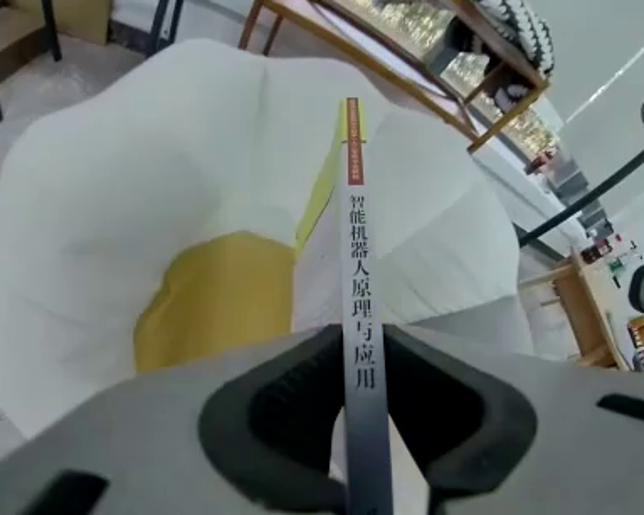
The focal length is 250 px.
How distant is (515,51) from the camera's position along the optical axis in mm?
319

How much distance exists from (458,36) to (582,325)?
1.054 meters

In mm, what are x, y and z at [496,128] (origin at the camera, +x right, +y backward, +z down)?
(461, -511, -327)

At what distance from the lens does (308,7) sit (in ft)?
1.562

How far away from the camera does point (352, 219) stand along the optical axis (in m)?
0.109

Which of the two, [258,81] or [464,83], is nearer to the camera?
[258,81]

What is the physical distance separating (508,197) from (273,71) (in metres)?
1.439

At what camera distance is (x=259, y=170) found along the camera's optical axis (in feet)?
1.319

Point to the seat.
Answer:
(88, 196)

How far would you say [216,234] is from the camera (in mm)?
364

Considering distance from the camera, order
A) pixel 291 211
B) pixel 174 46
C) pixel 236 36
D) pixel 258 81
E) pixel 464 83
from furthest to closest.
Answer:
pixel 464 83 > pixel 236 36 > pixel 291 211 > pixel 258 81 > pixel 174 46

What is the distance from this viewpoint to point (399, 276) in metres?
0.494

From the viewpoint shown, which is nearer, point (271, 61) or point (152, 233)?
point (152, 233)

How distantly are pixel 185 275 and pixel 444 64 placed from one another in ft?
4.070

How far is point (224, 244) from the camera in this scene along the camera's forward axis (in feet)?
1.227

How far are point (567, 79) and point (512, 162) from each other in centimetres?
54.7

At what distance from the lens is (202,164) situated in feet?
1.057

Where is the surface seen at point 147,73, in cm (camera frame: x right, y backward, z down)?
(-23.8, -24.4, -22.2)
